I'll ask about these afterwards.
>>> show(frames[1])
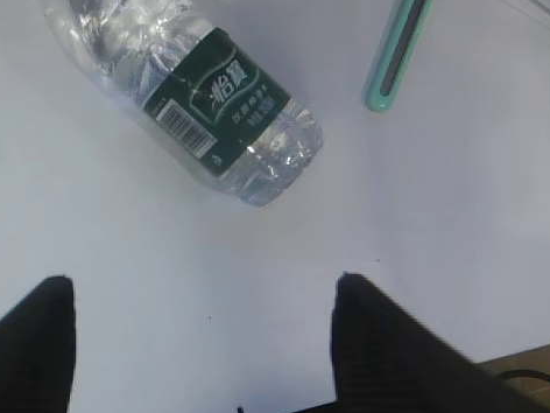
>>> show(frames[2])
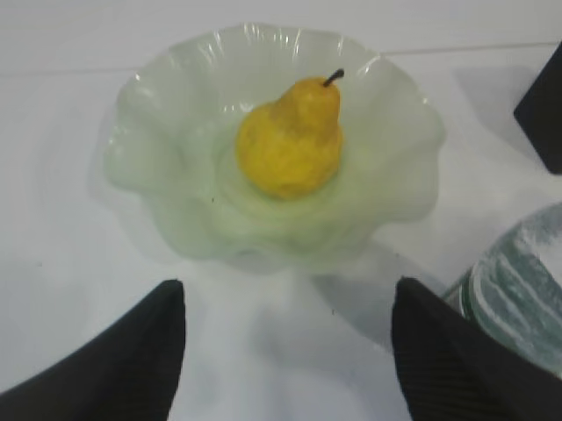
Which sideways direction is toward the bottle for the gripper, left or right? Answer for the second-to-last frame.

Left.

